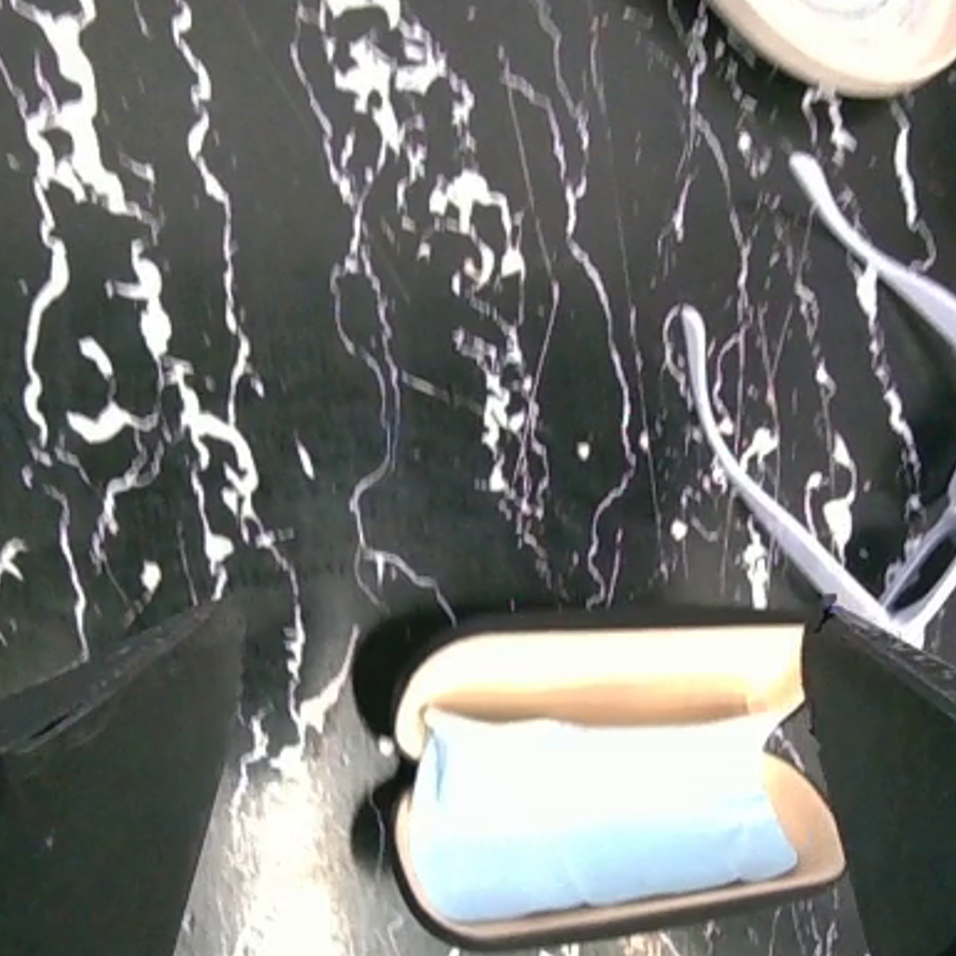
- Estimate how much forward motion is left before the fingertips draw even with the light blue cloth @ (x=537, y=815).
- Approx. 4.4 centimeters.
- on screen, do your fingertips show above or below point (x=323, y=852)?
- Above.
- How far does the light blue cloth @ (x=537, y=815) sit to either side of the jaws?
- Right 0.3 centimeters.
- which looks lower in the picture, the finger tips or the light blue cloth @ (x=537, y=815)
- The light blue cloth @ (x=537, y=815).
